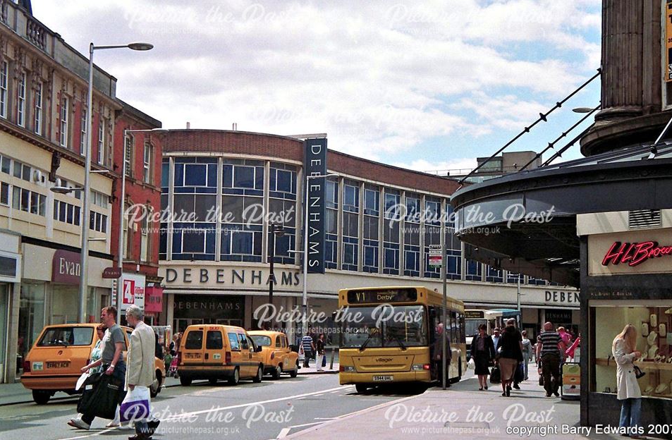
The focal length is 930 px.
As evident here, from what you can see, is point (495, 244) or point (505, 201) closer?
point (505, 201)

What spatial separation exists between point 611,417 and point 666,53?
706 centimetres

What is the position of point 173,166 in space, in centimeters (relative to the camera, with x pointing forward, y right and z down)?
(5942, -1044, -346)

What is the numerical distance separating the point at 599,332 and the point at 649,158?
2.85 meters

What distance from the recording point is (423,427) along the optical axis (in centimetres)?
1504

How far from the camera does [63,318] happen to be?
34294mm

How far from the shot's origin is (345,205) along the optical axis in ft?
213

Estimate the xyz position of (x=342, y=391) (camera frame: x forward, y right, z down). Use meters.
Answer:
(26.41, 0.18, 4.89)

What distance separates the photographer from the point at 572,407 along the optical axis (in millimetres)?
18841

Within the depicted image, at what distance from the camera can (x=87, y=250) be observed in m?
29.7

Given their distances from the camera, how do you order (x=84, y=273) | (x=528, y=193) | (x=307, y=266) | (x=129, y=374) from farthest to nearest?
1. (x=307, y=266)
2. (x=84, y=273)
3. (x=528, y=193)
4. (x=129, y=374)

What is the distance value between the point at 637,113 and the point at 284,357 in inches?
799

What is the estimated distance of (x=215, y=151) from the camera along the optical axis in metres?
59.4

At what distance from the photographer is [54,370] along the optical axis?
68.9 feet

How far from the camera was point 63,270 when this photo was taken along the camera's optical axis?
33.0 meters

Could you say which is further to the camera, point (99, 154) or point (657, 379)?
point (99, 154)

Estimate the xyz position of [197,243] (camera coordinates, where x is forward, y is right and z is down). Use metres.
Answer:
(58.88, -8.78, 1.50)

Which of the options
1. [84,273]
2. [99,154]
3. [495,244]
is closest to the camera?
[495,244]

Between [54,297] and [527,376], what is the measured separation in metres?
17.1

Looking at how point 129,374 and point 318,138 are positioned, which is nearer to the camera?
point 129,374

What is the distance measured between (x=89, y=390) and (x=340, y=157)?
5128 cm

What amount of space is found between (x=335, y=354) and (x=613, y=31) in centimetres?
4916

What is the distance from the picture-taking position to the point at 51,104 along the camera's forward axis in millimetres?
33229
